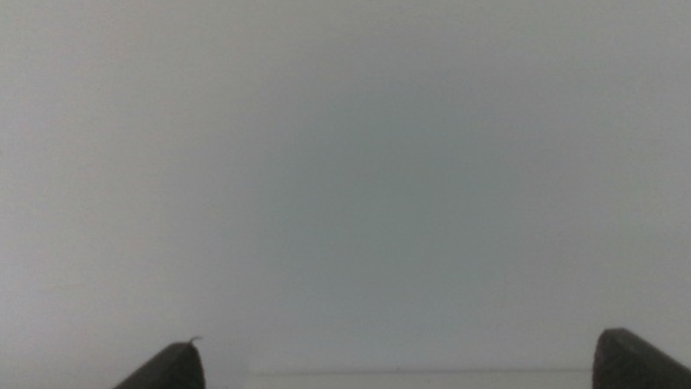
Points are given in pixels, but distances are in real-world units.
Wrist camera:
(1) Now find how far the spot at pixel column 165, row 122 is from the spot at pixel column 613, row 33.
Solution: about 0.415 meters
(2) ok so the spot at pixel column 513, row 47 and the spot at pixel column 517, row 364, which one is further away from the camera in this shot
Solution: the spot at pixel column 517, row 364
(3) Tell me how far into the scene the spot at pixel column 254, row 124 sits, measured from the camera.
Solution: about 0.612 meters
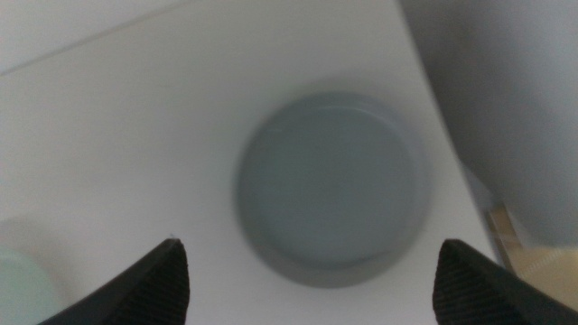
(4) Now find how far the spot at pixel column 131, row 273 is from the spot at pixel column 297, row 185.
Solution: about 0.307 meters
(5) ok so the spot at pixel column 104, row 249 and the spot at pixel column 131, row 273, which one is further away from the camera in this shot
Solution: the spot at pixel column 104, row 249
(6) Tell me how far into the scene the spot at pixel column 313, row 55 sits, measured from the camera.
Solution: about 0.422 meters
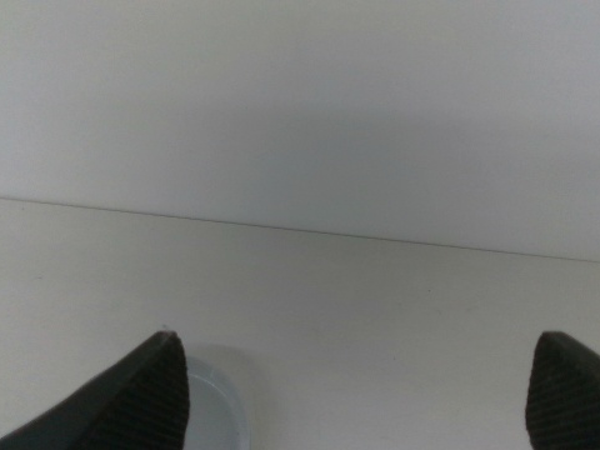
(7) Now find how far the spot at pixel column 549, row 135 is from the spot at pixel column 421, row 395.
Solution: about 0.267 meters
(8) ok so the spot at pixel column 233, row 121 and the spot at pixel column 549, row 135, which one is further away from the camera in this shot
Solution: the spot at pixel column 233, row 121
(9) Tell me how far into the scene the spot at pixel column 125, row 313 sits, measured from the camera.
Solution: about 0.614 meters
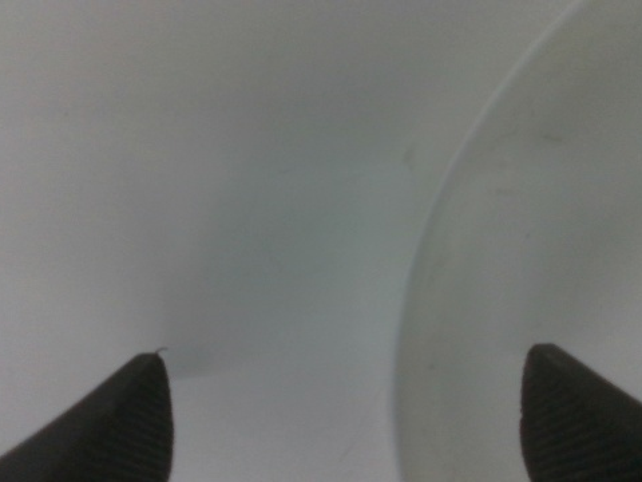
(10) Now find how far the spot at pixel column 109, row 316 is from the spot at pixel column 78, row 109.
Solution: about 0.044 meters
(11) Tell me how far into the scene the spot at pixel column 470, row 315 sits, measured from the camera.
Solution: about 0.136 meters
